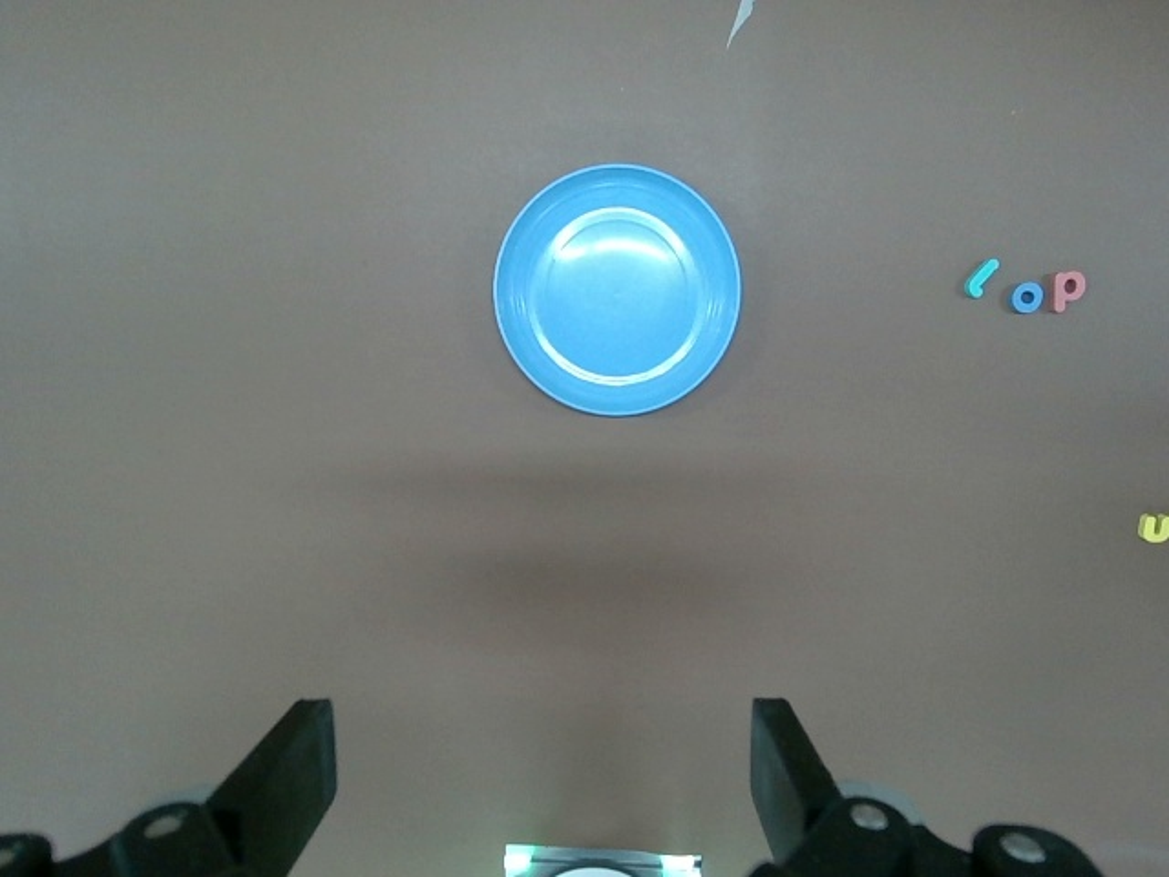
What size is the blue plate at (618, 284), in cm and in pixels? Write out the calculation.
Actual size ≈ 19.8 cm
Opposite edges: (618, 165), (618, 415)
Size in the image = 415 - 165 = 250 px
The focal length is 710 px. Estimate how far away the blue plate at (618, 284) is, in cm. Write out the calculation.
Depth = focal length · actual size / size in the image = 710 · 19.8 / 250 = 56.2 cm
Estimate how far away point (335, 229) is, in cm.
58.3
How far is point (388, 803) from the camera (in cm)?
68.7
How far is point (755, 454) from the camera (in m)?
0.61
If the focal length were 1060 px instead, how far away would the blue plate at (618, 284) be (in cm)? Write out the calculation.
Depth = focal length · actual size / size in the image = 1060 · 19.8 / 250 = 84.0 cm
